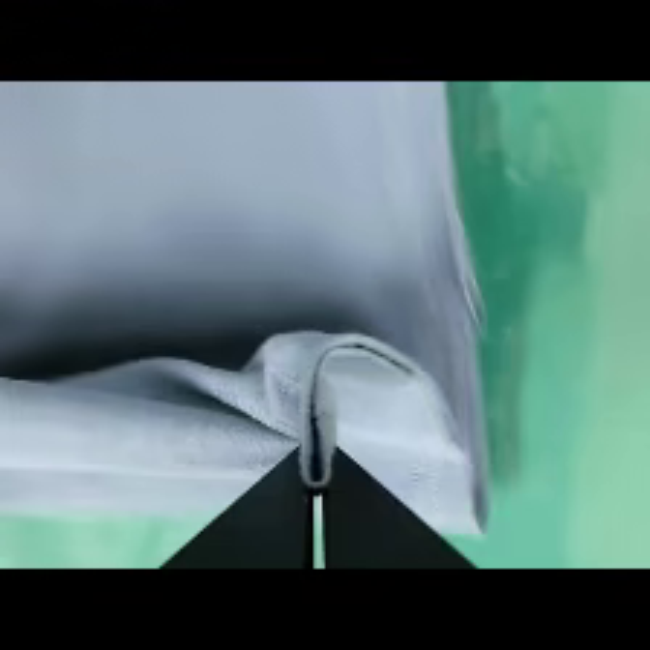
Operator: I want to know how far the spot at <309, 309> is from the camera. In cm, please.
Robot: Around 25.1 cm.
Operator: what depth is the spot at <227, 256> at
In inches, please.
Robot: Somewhere near 9.9 in.
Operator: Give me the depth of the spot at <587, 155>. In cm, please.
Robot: Its depth is about 21.4 cm.
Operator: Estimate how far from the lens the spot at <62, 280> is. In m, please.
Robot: 0.268 m.
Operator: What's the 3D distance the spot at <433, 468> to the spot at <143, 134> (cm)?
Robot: That's roughly 16.5 cm.
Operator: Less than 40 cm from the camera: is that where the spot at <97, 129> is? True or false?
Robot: True
